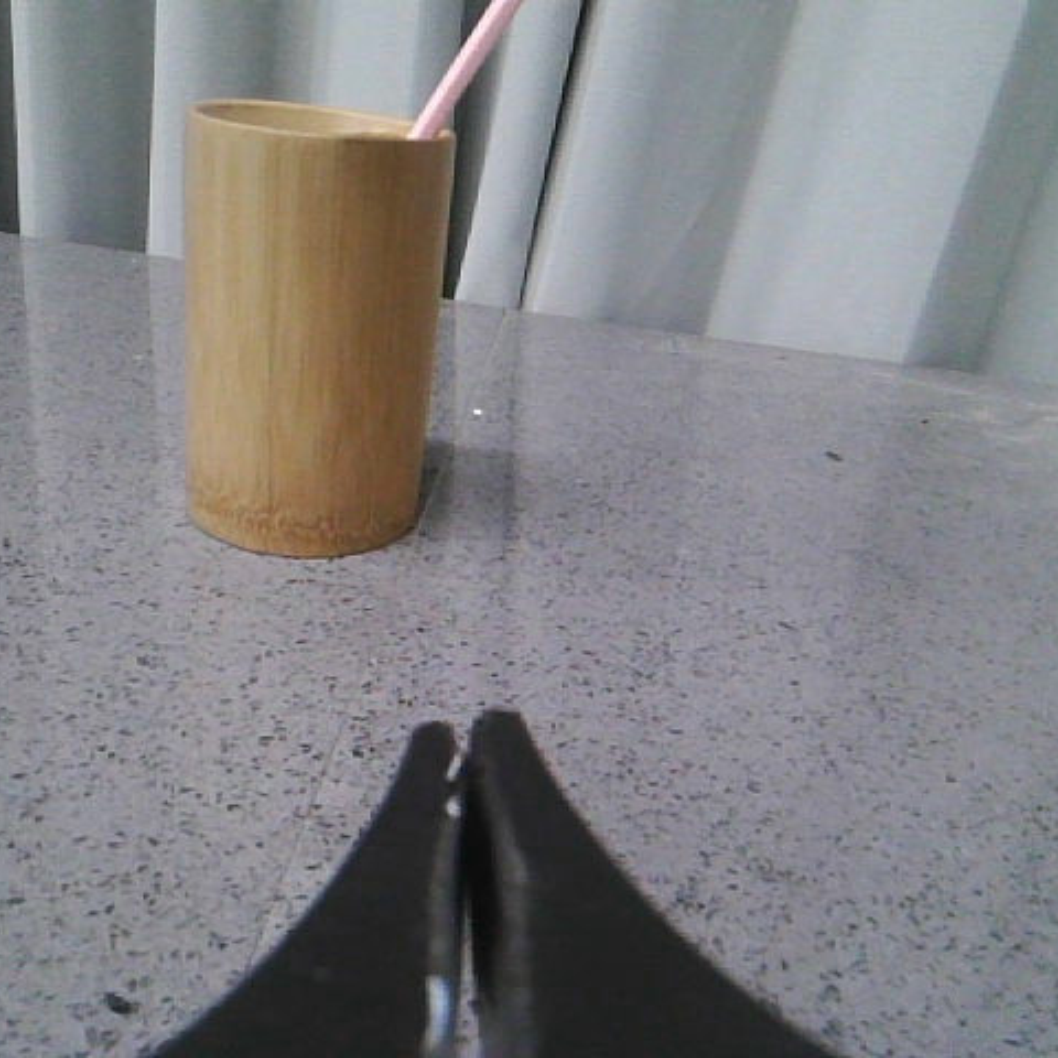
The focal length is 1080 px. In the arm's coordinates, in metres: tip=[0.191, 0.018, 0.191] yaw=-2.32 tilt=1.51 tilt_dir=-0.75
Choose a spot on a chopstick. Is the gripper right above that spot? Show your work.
Chopstick: pixel (468, 67)
Spot straight below the gripper: below the image
Error right in the image ≈ -0.006 m
Error up in the image ≈ 0.269 m
Image right, in the arm's axes = (cos(yaw), sin(yaw)) = (cos(-2.32), sin(-2.32)) = (-0.681, -0.732)
Image up, in the arm's axes = (-sin(yaw), cos(yaw)) = (0.732, -0.681)
Move = error right × image right + error up × image up = -0.006 × (-0.681, -0.732) + 0.269 × (0.732, -0.681) = (0.201, -0.179) m
Goal = tip + move = (0.191, 0.018) + (0.201, -0.179) = (0.392, -0.161) m
Distance to move = √(0.201² + (-0.179)²) = 0.269 m
Lined up (within 0.02 m)? 0.269 ≥ 0.02, so no
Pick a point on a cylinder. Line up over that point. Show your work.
Cylinder: pixel (314, 329)
Spot straight below the gripper: below the image
Error right in the image ≈ -0.046 m
Error up in the image ≈ 0.210 m
Image right, in the arm's axes = (cos(yaw), sin(yaw)) = (cos(-2.32), sin(-2.32)) = (-0.681, -0.732)
Image up, in the arm's axes = (-sin(yaw), cos(yaw)) = (0.732, -0.681)
Move = error right × image right + error up × image up = -0.046 × (-0.681, -0.732) + 0.210 × (0.732, -0.681) = (0.185, -0.109) m
Goal = tip + move = (0.191, 0.018) + (0.185, -0.109) = (0.376, -0.091) m
Distance to move = √(0.185² + (-0.109)²) = 0.215 m
Lined up to begin with (within 0.02 m)? 0.215 ≥ 0.02, so no
